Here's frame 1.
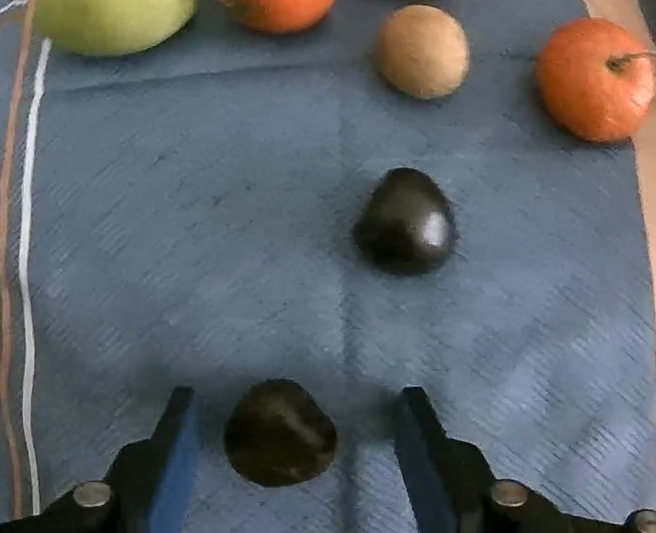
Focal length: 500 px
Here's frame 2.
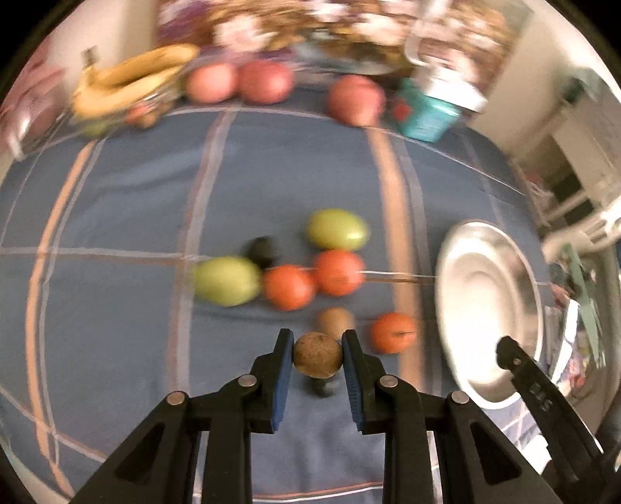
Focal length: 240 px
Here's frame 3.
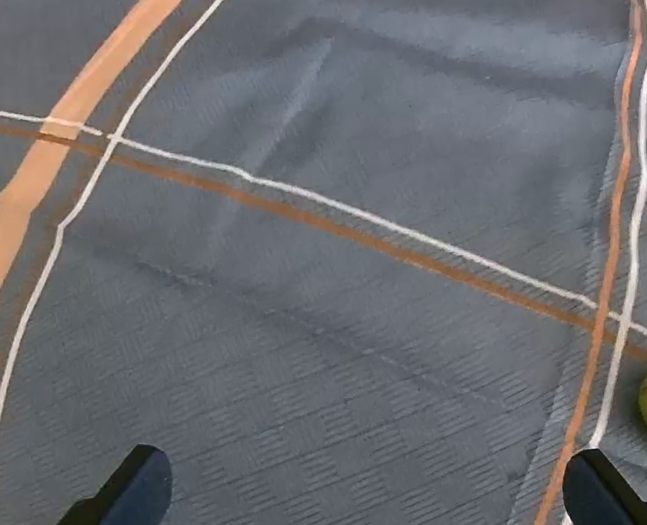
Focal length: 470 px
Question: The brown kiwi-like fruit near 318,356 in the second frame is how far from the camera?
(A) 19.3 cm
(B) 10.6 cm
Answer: B

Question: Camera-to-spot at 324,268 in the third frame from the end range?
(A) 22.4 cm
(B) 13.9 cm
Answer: B

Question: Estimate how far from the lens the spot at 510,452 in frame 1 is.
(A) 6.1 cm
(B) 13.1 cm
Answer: B

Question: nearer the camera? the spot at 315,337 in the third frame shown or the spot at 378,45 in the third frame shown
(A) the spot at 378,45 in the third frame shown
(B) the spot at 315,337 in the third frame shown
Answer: B

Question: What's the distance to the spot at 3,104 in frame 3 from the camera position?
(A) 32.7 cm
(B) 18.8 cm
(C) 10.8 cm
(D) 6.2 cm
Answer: B

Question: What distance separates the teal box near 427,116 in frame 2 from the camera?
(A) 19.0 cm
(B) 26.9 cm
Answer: B

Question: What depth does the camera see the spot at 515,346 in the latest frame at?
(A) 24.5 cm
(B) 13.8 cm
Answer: B

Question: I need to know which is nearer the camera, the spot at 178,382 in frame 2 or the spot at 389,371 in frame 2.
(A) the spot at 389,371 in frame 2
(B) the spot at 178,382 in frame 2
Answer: B

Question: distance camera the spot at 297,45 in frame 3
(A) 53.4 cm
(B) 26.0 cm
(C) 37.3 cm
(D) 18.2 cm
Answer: D

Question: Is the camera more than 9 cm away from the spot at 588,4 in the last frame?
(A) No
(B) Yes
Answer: B

